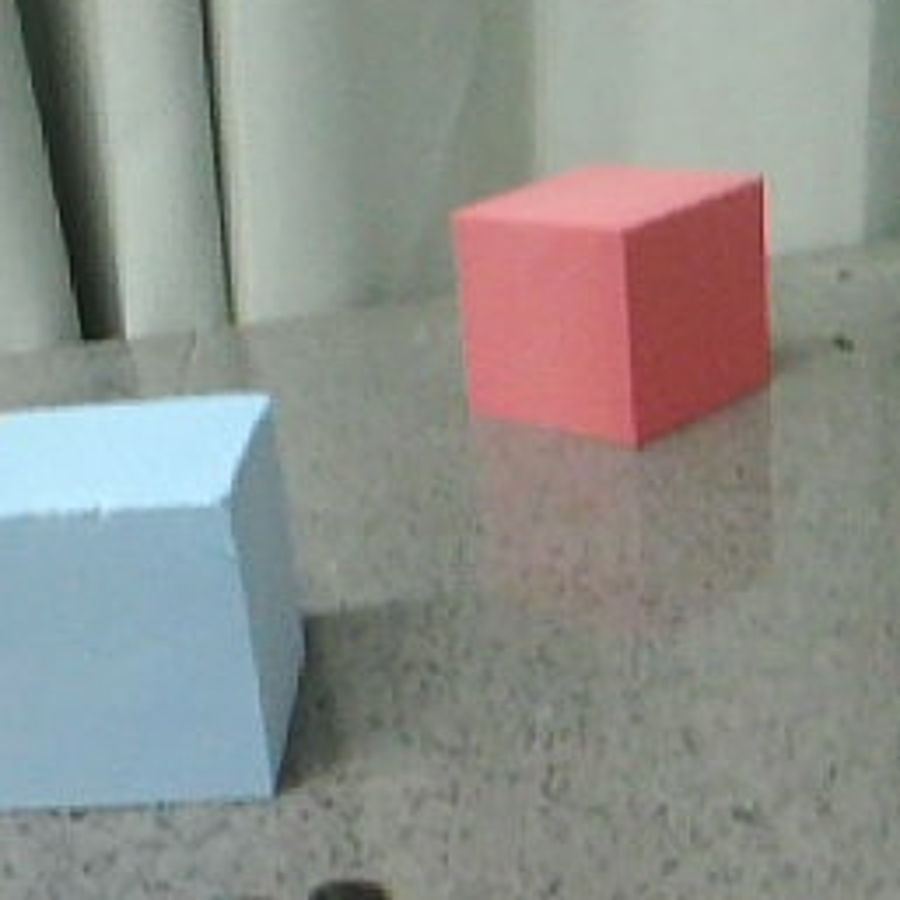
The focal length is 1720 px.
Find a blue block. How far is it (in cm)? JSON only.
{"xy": [103, 541], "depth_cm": 30.7}
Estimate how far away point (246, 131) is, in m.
0.612
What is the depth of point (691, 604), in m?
0.374
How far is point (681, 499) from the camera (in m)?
0.429
